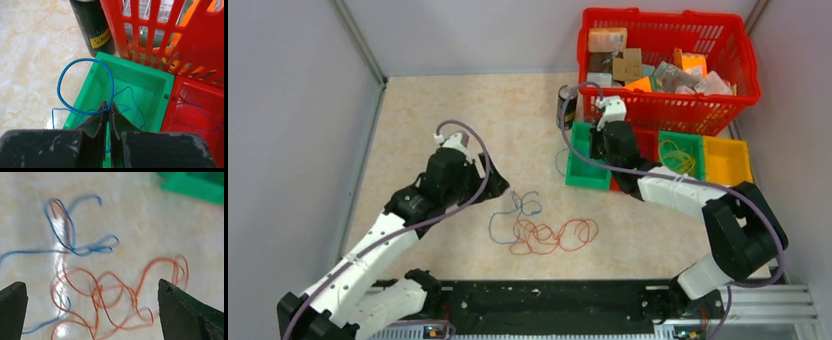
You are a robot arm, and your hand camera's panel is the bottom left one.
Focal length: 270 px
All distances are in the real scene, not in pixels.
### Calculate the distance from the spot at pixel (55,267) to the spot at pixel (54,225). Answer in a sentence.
Measured in 3D, the distance from the spot at pixel (55,267) to the spot at pixel (54,225) is 1.9 inches.

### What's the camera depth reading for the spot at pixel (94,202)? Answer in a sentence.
The spot at pixel (94,202) appears at a camera distance of 12.7 inches.

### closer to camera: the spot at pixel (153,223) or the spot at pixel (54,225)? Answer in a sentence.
Checking the spot at pixel (153,223) against the spot at pixel (54,225), the one with less depth is the spot at pixel (54,225).

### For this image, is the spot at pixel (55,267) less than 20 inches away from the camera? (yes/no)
Yes.

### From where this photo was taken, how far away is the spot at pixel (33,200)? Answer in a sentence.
In camera coordinates, the spot at pixel (33,200) has a depth of 11.1 inches.

